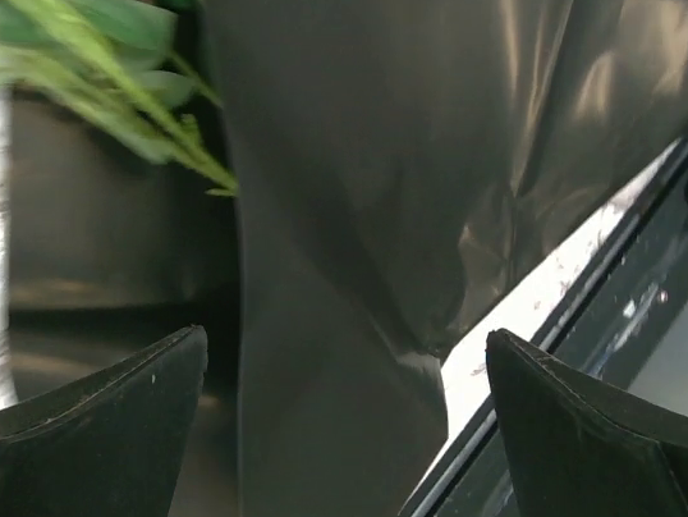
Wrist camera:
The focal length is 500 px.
Work out how far the point at (47, 241) is from the point at (448, 99).
1) 14.2 cm 2) 25.1 cm
2) 25.1 cm
Work out how far the point at (656, 412) is from the point at (519, 65).
1) 18.5 cm 2) 32.5 cm
2) 32.5 cm
Work out how far the point at (518, 68) is from the point at (76, 453).
1) 17.9 cm 2) 36.0 cm 3) 8.9 cm
2) 36.0 cm
So which is further, the point at (656, 412) or the point at (518, 68)?
1) the point at (656, 412) 2) the point at (518, 68)
2) the point at (518, 68)
Say the depth of the point at (47, 241).
1) 52.2 cm 2) 25.1 cm
2) 25.1 cm
Depth of the point at (519, 65) from the viewer?
1) 155.1 cm 2) 35.5 cm 3) 58.0 cm 4) 94.9 cm
2) 35.5 cm
Can you tell how far the point at (448, 99) is from the camera?
1) 66.9 cm 2) 47.3 cm 3) 23.6 cm 4) 33.4 cm
4) 33.4 cm
What is the distance between the camera and the point at (267, 83)?
1) 96.7 cm 2) 27.8 cm 3) 51.8 cm 4) 14.9 cm
2) 27.8 cm
